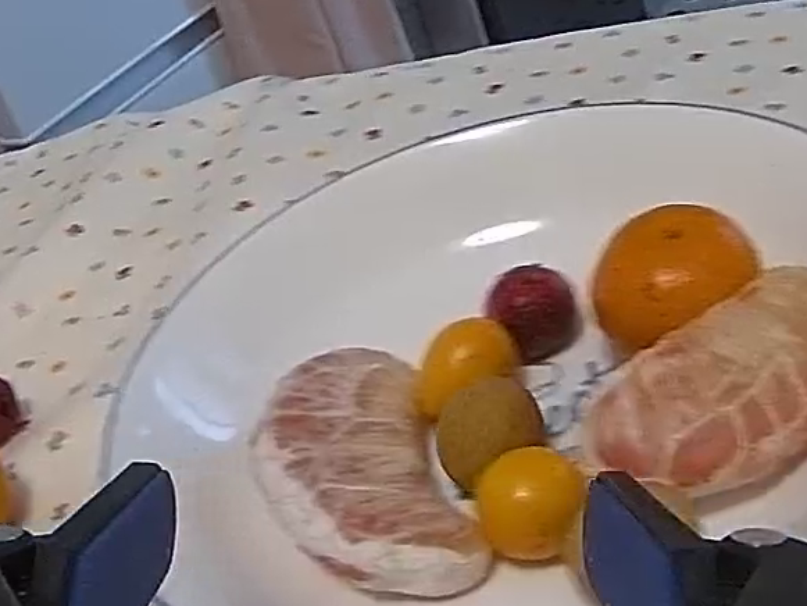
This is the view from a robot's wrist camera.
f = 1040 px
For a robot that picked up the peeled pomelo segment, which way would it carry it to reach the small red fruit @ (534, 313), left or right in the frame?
Right

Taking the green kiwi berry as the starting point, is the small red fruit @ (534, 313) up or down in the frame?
Up

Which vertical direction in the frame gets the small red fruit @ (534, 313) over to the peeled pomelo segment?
Down

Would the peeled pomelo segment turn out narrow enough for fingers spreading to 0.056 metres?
Yes

